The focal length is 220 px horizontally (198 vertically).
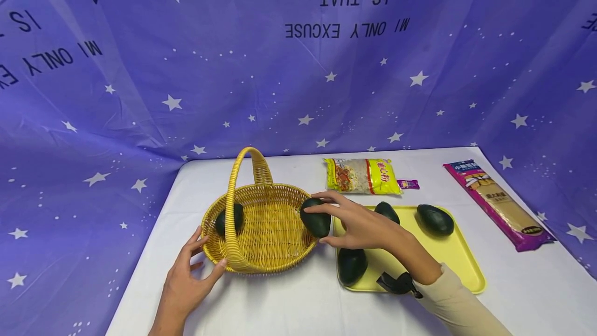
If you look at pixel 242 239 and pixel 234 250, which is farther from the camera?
pixel 242 239

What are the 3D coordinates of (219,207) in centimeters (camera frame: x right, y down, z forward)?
(-19.7, 10.6, 53.9)

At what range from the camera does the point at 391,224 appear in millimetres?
375

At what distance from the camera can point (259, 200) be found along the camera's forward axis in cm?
59.4

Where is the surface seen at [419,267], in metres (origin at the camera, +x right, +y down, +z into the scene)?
(0.189, 0.173, 0.343)

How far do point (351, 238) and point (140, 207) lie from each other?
21.61 inches

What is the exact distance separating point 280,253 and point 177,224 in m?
0.287

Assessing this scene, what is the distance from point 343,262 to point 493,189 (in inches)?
19.12

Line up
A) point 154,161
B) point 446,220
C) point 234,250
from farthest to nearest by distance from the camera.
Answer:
point 154,161 → point 446,220 → point 234,250

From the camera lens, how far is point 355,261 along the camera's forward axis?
1.468ft

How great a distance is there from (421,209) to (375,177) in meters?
0.143

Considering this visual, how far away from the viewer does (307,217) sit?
43.1 cm

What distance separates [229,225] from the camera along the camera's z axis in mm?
306

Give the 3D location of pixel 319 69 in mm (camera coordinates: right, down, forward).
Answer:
(45, -249, 497)

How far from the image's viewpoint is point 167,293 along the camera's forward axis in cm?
38.0

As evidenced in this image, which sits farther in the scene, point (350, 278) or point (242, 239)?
point (242, 239)

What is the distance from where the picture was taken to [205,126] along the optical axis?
0.615 meters

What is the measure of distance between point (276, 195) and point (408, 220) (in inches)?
14.00

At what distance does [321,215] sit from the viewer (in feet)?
1.401

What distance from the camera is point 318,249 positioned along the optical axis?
524 mm

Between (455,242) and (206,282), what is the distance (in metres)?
0.548

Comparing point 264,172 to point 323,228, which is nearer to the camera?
point 323,228

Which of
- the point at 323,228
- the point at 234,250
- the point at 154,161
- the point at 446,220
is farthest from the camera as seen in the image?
the point at 154,161
